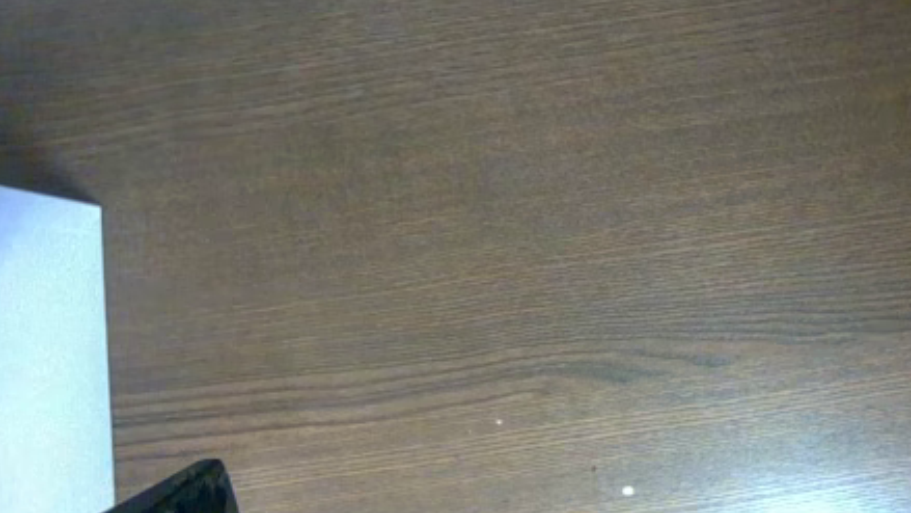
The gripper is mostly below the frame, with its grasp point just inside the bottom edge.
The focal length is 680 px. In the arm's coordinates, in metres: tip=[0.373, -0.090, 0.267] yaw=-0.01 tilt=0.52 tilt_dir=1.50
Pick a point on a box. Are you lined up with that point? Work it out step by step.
Box: pixel (32, 318)
Where the gripper would land: (544, 360)
Gap right in the picture ≈ -0.238 m
Gap up in the picture ≈ 0.023 m
Picture right, in the arm's axes = (cos(yaw), sin(yaw)) = (cos(-0.01), sin(-0.01)) = (1.000, -0.010)
Picture up, in the arm's axes = (-sin(yaw), cos(yaw)) = (0.010, 1.000)
Move = gap right × picture right + gap up × picture up = -0.238 × (1.000, -0.010) + 0.023 × (0.010, 1.000) = (-0.238, 0.025) m
Goal = tip + move = (0.373, -0.090) + (-0.238, 0.025) = (0.135, -0.065) m
Distance to move = √((-0.238)² + 0.025²) = 0.239 m
Lined up (within 0.02 m)? 0.239 ≥ 0.02, so no
